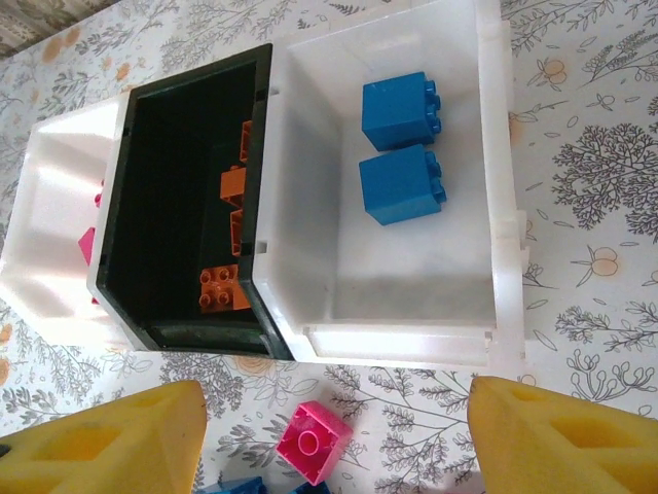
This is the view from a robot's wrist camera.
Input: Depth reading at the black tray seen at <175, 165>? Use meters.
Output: 0.301 m
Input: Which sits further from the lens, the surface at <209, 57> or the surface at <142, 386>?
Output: the surface at <209, 57>
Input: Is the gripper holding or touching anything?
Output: No, the yellow gripper fingers are open and nothing is held between them.
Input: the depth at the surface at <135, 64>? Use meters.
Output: 0.427 m
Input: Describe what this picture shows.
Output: Three open bins, two white and one black, sit side by side on a floral-patterned surface with pink, orange and blue toy bricks sorted into them, while a few more bricks lie in front near two yellow gripper fingers.
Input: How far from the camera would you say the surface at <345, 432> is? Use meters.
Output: 0.228 m
